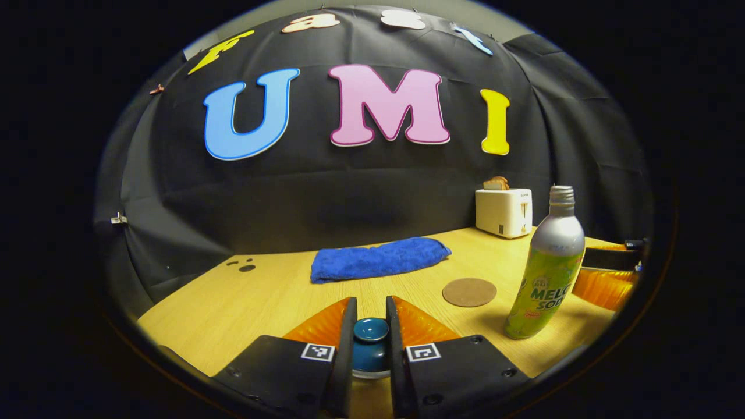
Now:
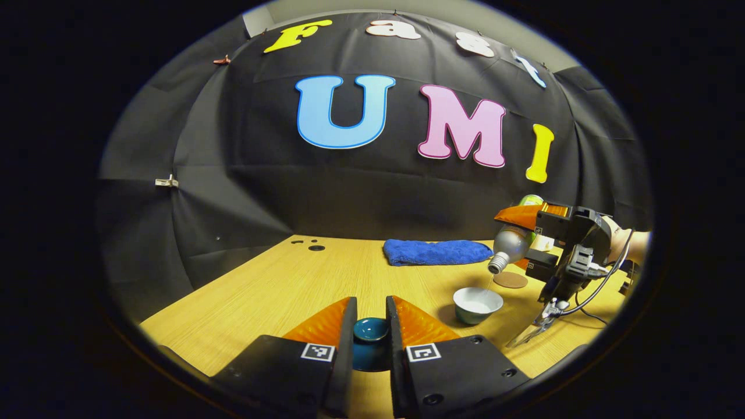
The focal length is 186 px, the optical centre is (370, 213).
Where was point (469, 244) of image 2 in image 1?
[419, 243]
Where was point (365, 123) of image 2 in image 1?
[267, 123]
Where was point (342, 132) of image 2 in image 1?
[245, 138]
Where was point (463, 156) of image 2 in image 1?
[391, 136]
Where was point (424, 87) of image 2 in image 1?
[333, 69]
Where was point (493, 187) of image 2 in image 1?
[442, 168]
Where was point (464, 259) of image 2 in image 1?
[408, 265]
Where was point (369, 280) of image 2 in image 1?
[278, 307]
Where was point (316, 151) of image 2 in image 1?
[224, 164]
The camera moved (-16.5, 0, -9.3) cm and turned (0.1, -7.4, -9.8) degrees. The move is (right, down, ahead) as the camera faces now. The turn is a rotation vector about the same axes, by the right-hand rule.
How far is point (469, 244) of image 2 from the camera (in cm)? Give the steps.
In image 1: (419, 243)
Lens distortion: too large to triangulate
Depth: about 58.5 cm
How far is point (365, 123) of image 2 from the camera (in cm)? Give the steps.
In image 1: (267, 123)
Lens distortion: too large to triangulate
Depth: about 53.6 cm
